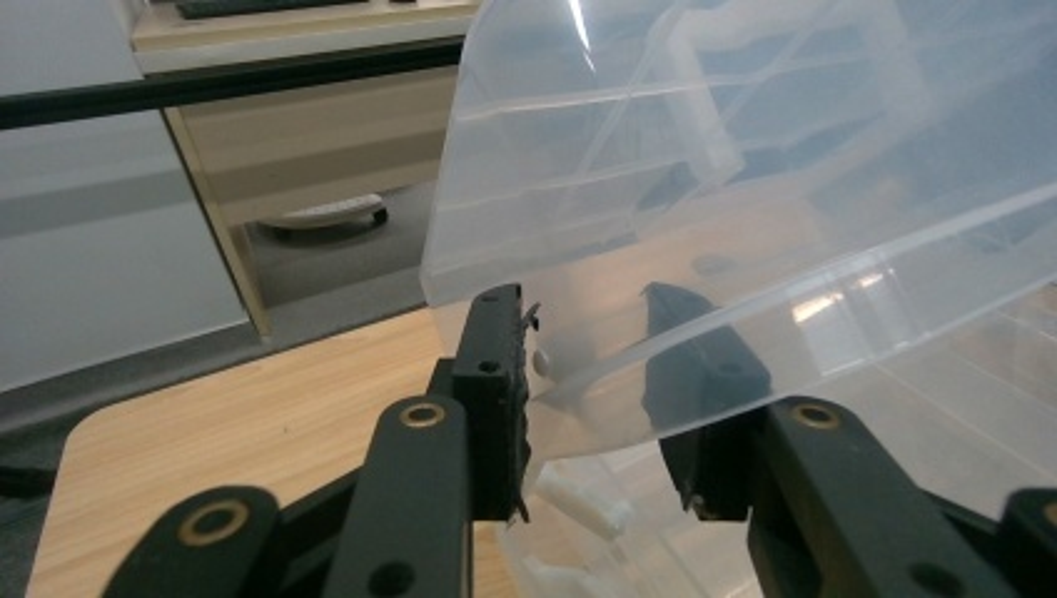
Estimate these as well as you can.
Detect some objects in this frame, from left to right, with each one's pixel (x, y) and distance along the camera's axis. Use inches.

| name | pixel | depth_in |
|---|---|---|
| wooden desk | [248, 160] | 48.2 |
| wooden desk | [292, 422] | 15.3 |

